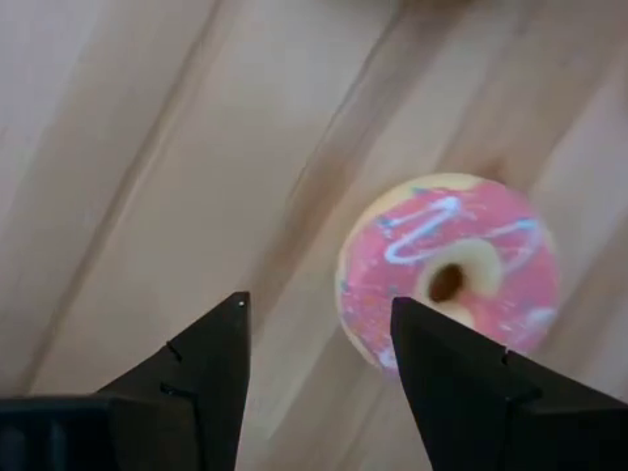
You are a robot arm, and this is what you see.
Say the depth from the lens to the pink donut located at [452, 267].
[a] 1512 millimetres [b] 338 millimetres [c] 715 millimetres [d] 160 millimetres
d
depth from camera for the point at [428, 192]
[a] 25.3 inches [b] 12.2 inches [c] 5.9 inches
c
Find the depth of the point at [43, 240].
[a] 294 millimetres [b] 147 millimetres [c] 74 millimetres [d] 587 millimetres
b
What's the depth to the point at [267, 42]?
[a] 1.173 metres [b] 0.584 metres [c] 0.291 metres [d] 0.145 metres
d
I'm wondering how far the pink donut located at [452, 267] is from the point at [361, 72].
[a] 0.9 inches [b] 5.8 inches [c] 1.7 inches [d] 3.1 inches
d
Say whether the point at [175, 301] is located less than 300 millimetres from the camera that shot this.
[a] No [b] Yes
b
